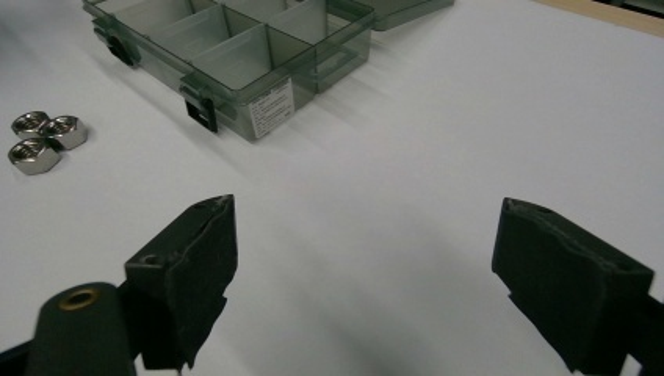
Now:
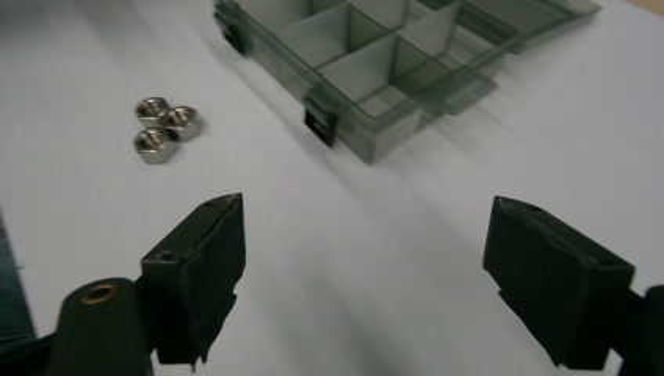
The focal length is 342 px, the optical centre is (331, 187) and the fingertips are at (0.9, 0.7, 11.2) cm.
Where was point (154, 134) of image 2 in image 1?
[32, 144]
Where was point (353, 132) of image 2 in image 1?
[236, 116]
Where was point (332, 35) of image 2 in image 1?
[213, 35]
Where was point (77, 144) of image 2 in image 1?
out of view
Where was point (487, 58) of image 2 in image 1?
[348, 34]
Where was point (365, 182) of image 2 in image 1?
[252, 160]
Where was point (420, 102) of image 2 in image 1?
[287, 75]
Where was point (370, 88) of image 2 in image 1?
[253, 76]
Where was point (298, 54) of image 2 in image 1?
[172, 51]
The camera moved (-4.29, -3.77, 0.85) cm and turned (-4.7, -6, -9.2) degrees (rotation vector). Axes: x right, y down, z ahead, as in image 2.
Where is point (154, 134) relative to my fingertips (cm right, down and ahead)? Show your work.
Match in image 1: (32, 144)
Lens distortion: small
With the camera's turn undone = (32, 144) rotated by (4.7, 6, 9.2) degrees = (97, 78)
Disparity in x = 97 - 154 = -57 px
Pixels from centre = 97 - 331 = -234 px
Depth = (focal length × move right - pixels from centre × move ahead) / disparity = (342 × (-4.29) - (-234) × 0.85) / (-57) = (-1467.18 - (-198.9)) / (-57) = -1268.28 / (-57) = 22.3 cm
Right of the camera = (x - centre x) × depth / focal length = (154 - 331) × 22.3 / 342 = -11.5 cm
Down from the camera = (y - centre y) × depth / focal length = (134 - 187) × 22.3 / 342 = -3.5 cm
Offset = (right, down, depth) - fingertips = (-11.5, -3.5, 22.3) - (0.9, 0.7, 11.2) = (-12.4, -4.2, 11.1) cm
If I closed now, would that point be between the fingertips? no
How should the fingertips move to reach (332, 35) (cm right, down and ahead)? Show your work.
Match in image 1: (213, 35)
Lens distortion: small
With the camera's turn undone = (213, 35) rotated by (4.7, 6, 9.2) degrees = (276, -10)
Disparity in x = 276 - 332 = -56 px
Pixels from centre = 276 - 331 = -55 px
Depth = (focal length × move right - pixels from centre × move ahead) / disparity = (342 × (-4.29) - (-55) × 0.85) / (-56) = (-1467.18 - (-46.75)) / (-56) = -1420.43 / (-56) = 25.4 cm
Right of the camera = (x - centre x) × depth / focal length = (332 - 331) × 25.4 / 342 = 0.1 cm
Down from the camera = (y - centre y) × depth / focal length = (35 - 187) × 25.4 / 342 = -11.3 cm
Offset = (right, down, depth) - fingertips = (0.1, -11.3, 25.4) - (0.9, 0.7, 11.2) = (-0.8, -12.0, 14.2) cm
If I closed now, would that point be between the fingertips? no
